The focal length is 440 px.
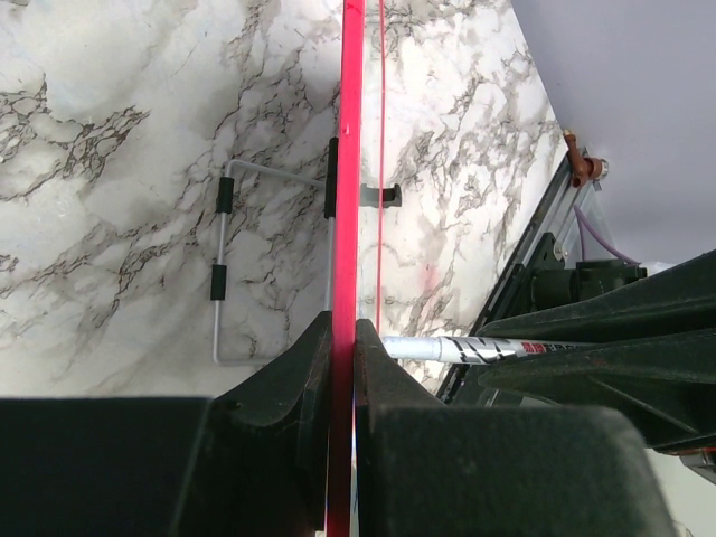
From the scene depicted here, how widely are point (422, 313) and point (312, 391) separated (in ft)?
1.292

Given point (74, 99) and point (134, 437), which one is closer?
point (134, 437)

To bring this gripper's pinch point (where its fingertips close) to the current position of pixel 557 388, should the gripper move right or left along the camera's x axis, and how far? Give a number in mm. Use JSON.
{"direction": "right", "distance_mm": 81}

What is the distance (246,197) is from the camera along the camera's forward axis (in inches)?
13.33

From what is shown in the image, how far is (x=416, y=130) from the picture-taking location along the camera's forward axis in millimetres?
475

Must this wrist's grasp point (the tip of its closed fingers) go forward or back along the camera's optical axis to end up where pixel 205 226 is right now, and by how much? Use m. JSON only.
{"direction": "forward", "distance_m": 0.167}

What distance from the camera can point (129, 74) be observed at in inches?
11.22

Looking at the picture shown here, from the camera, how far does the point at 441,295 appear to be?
1.613ft

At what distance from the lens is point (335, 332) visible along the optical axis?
0.396ft

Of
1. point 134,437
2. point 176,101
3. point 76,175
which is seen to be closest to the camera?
point 134,437

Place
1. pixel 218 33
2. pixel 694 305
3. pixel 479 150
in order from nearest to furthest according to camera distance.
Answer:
pixel 694 305, pixel 218 33, pixel 479 150

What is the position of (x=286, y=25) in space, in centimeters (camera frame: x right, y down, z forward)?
(-6.3, -21.1, 36.8)

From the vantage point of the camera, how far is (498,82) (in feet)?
1.946

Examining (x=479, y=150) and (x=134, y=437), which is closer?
(x=134, y=437)

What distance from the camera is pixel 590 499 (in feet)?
0.100

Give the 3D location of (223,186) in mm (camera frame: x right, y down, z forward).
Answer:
(-102, -65, 323)

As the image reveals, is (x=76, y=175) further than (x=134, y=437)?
Yes

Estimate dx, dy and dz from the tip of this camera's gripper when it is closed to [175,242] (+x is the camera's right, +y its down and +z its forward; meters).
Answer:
(-0.122, -0.041, 0.152)

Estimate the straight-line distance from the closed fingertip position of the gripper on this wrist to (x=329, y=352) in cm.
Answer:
3.9

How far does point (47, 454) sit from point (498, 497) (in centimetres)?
3.3

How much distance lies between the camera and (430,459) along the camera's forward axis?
0.032 meters

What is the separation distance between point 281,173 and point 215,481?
345mm

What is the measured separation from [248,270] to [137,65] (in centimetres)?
15.7

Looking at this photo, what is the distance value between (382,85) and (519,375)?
0.367m

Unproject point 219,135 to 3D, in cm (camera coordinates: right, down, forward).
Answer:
(-10.5, -10.3, 32.6)

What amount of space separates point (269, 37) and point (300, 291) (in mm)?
210

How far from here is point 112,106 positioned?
0.911 feet
